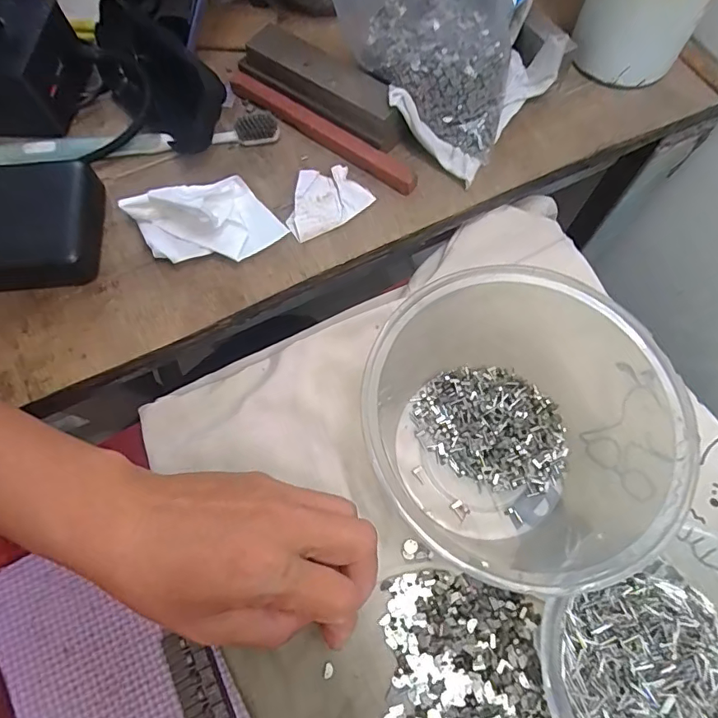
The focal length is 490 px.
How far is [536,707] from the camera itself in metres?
0.226

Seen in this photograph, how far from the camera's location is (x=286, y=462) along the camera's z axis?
273 millimetres

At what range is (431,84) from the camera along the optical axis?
0.921 feet

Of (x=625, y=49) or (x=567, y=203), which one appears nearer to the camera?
(x=625, y=49)

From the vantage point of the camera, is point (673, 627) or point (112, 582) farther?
point (673, 627)

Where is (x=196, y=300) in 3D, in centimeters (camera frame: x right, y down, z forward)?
(-9.3, -3.3, 28.0)

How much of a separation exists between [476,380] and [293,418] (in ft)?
0.362

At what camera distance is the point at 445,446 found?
0.918 feet

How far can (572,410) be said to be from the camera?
0.956 feet

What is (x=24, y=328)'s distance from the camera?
0.276m

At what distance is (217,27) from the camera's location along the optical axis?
1.185 ft

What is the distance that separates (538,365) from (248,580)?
0.207 m

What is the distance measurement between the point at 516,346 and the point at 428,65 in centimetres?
17.2

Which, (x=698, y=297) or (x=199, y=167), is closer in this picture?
(x=199, y=167)

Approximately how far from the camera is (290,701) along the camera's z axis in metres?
0.231

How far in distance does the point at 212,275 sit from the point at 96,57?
16.8cm

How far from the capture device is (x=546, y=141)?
31.8 centimetres

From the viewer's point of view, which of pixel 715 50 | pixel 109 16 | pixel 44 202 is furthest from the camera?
pixel 715 50

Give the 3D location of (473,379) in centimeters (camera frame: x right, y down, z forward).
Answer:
(6.9, 1.3, 29.1)

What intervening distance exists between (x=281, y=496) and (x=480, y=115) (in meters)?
0.252

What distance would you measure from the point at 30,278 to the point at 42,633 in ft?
0.623

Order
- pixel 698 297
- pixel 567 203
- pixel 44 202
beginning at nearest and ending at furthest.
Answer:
pixel 44 202
pixel 698 297
pixel 567 203

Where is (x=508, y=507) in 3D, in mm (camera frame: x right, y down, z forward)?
(83, 82, 270)
